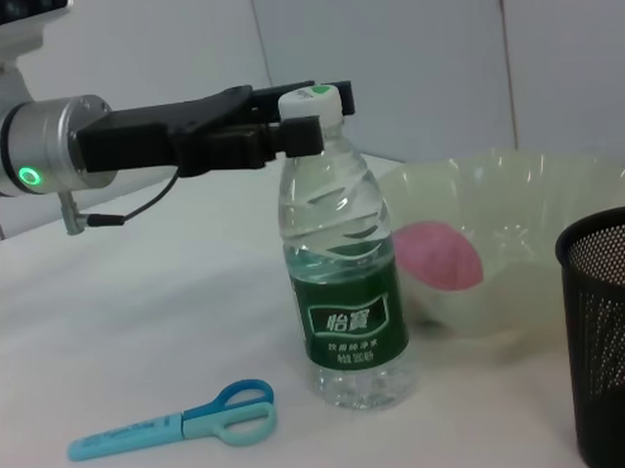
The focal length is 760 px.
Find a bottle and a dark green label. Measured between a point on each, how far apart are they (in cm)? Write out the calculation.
Bottle: pixel (334, 225), depth ≈ 39.2 cm
Dark green label: pixel (354, 326), depth ≈ 40.1 cm
Difference across the image ≈ 5.5 cm
Depth difference = 40.1 - 39.2 = 0.9 cm
Total distance = √(difference across the image² + depth difference²) = √(5.5² + 0.9²) = 5.6 cm
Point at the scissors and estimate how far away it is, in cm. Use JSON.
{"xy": [208, 419], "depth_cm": 43.3}
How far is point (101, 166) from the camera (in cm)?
43.3
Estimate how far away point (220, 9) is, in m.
0.933
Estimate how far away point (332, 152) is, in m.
0.391
